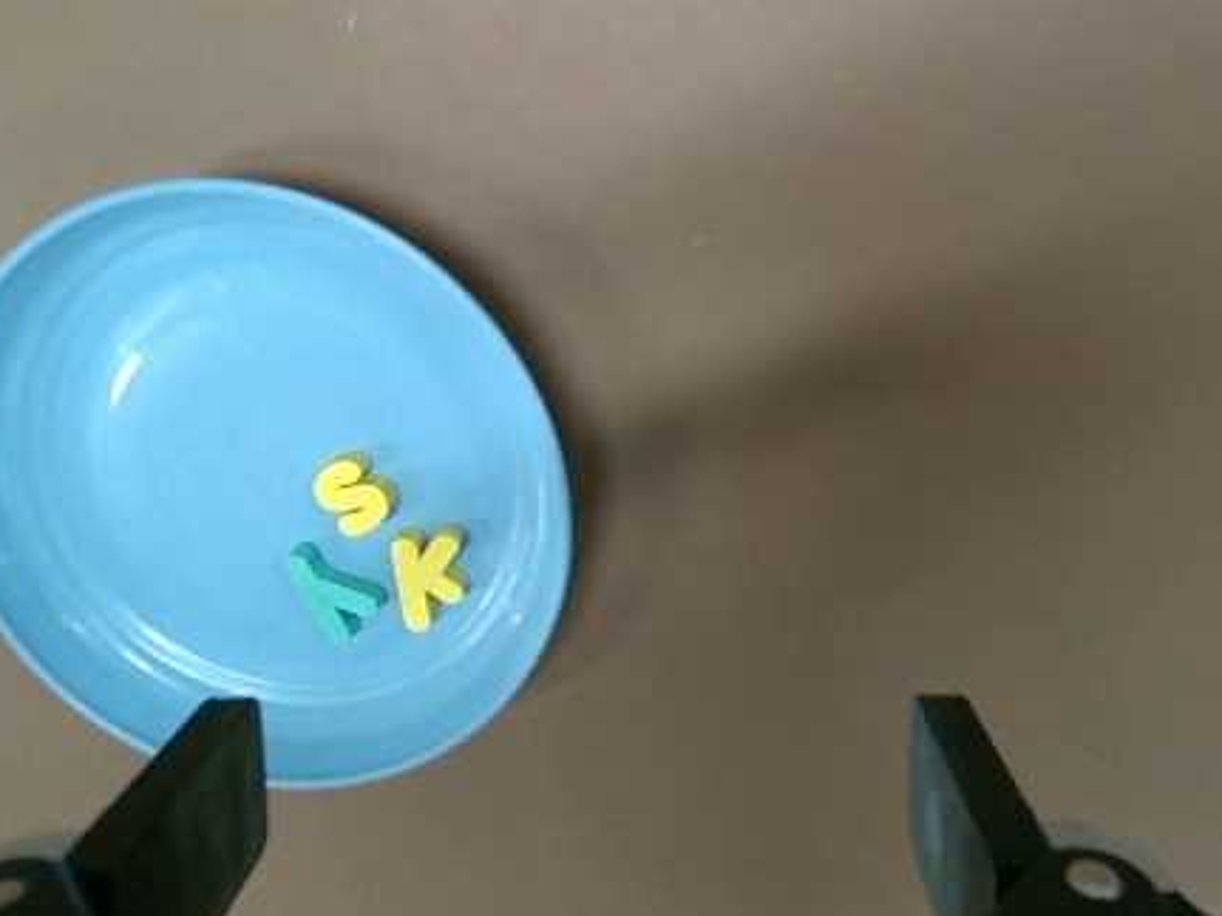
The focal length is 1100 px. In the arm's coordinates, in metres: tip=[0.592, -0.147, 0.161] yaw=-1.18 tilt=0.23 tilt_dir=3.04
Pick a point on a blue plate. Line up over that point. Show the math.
Blue plate: at (89, 466)
Spot straight below the gripper: (686, 354)
Gap right in the picture ≈ -0.190 m
Gap up in the picture ≈ -0.039 m
Picture right, in the arm's axes = (cos(yaw), sin(yaw)) = (cos(-1.18), sin(-1.18)) = (0.381, -0.925)
Picture up, in the arm's axes = (-sin(yaw), cos(yaw)) = (0.925, 0.381)
Move = gap right × picture right + gap up × picture up = -0.190 × (0.381, -0.925) + (-0.039) × (0.925, 0.381) = (-0.108, 0.161) m
Goal = tip + move = (0.592, -0.147) + (-0.108, 0.161) = (0.484, 0.014) m
Distance to move = √((-0.108)² + 0.161²) = 0.194 m
Already lined up (within 0.02 m)? 0.194 ≥ 0.02, so no
